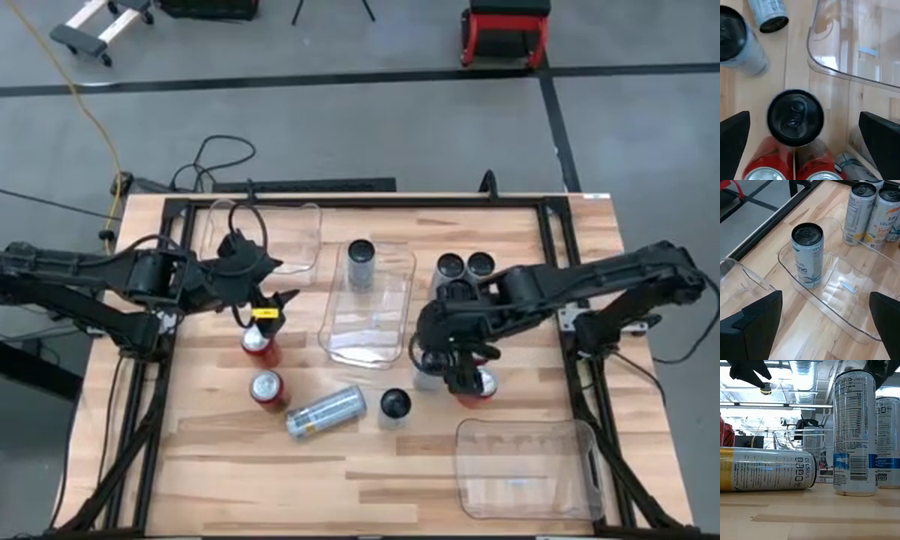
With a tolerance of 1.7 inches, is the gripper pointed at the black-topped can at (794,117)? Yes.
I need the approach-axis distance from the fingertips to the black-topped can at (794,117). ~1.5 inches.
